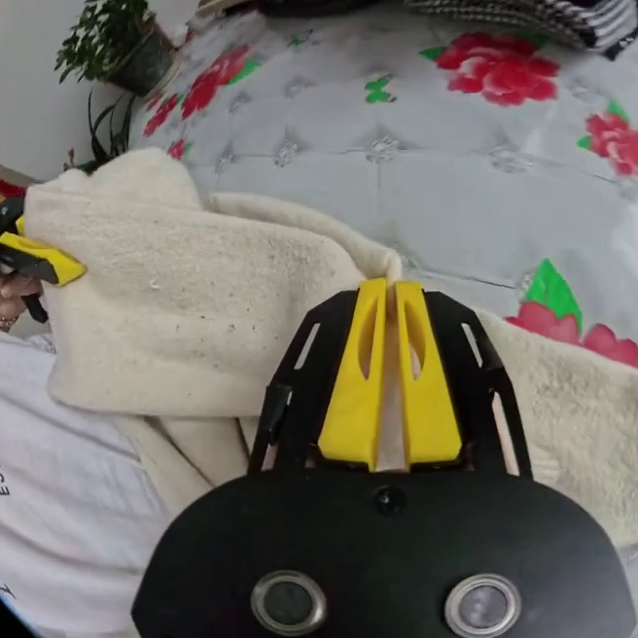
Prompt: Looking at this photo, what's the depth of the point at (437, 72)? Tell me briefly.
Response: Roughly 19.5cm from the viewpoint.

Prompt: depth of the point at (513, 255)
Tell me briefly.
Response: Somewhere near 16.2cm.

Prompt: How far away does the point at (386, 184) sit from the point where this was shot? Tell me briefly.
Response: Around 21.8cm.

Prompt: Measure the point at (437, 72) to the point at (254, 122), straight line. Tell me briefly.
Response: Around 24.9cm.

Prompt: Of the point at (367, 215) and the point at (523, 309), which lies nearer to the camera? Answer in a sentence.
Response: The point at (523, 309) is closest.

